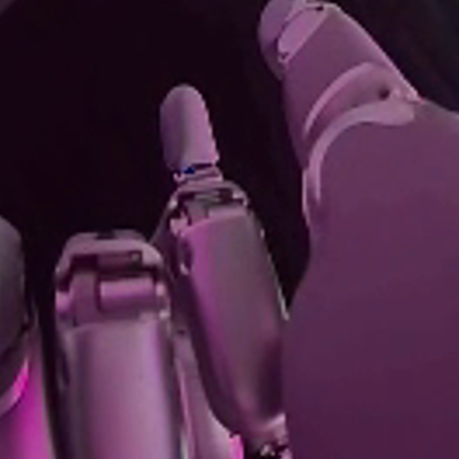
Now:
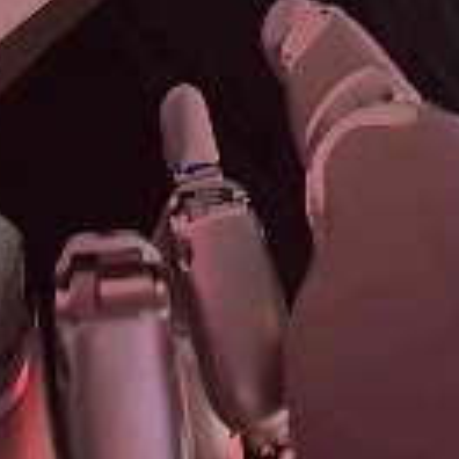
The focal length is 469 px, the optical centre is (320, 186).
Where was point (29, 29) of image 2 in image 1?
out of view
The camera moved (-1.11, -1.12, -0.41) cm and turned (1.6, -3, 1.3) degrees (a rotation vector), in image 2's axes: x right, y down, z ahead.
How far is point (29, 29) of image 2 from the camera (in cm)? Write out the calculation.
Same point in image 1: out of view, so can't triangulate
Depth ≈ 27.2 cm
